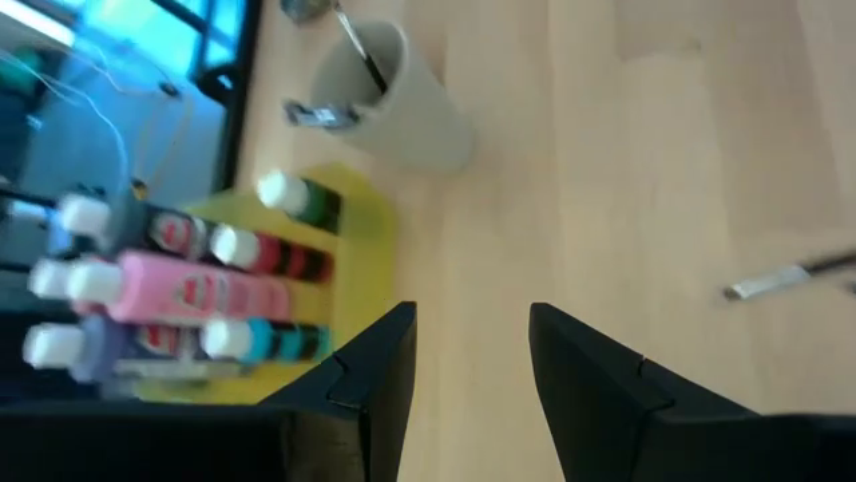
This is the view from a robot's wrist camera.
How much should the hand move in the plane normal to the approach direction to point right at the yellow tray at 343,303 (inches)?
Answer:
left: 3 in, down: 3 in
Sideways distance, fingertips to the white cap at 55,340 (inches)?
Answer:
left: 11 in
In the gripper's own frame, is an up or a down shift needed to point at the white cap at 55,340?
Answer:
down
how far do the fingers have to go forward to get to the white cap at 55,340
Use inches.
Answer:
approx. 6 in
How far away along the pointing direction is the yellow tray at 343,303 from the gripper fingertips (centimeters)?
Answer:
approx. 17 cm
